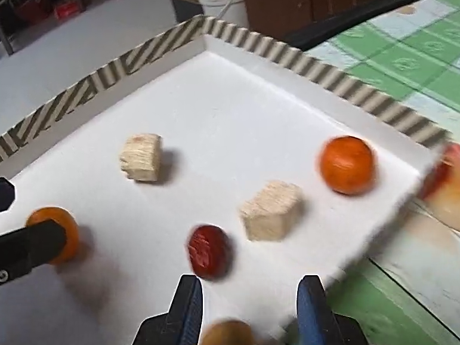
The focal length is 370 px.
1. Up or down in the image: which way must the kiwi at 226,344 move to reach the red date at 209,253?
up
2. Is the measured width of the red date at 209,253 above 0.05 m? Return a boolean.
false
